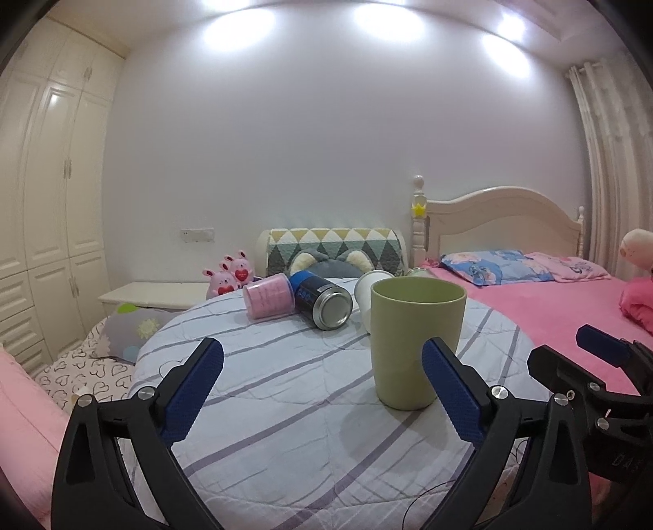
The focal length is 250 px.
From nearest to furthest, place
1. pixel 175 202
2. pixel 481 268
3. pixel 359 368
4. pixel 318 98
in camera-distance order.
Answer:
pixel 359 368 → pixel 481 268 → pixel 318 98 → pixel 175 202

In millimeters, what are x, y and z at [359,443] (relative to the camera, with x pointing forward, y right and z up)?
(147, 27, -126)

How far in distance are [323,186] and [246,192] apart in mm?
441

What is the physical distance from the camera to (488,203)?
4.170ft

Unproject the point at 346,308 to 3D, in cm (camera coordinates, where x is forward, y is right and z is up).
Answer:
(34.9, 3.5, -5.6)

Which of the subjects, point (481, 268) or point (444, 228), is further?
point (444, 228)

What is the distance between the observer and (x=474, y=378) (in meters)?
0.072

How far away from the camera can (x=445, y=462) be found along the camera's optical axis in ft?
0.380

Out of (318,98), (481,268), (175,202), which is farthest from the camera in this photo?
(175,202)

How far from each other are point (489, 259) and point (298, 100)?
1.393 metres

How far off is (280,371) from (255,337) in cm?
8.7

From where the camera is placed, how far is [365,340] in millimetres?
310

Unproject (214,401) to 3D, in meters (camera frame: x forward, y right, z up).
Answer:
(0.185, -0.094, -0.118)

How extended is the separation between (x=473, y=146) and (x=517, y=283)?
88.5 centimetres

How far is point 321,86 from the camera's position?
1.193 m

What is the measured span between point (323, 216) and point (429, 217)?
0.595 meters

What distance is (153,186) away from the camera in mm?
1347

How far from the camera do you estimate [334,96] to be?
120.6 centimetres

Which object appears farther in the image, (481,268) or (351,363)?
(481,268)

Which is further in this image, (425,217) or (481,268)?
(425,217)

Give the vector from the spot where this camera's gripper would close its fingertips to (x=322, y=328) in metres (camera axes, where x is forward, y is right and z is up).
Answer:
(0.212, 0.002, -0.050)

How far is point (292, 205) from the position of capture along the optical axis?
1353mm

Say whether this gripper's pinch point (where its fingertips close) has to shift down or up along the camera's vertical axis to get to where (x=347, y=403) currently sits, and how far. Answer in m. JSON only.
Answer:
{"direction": "down", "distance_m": 0.082}

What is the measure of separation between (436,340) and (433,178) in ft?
4.705

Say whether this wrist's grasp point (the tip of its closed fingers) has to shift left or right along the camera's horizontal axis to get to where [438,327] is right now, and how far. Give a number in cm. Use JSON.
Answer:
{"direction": "right", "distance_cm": 8.0}

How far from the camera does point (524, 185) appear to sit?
49.42 inches

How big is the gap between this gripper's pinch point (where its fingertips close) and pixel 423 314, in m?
0.072
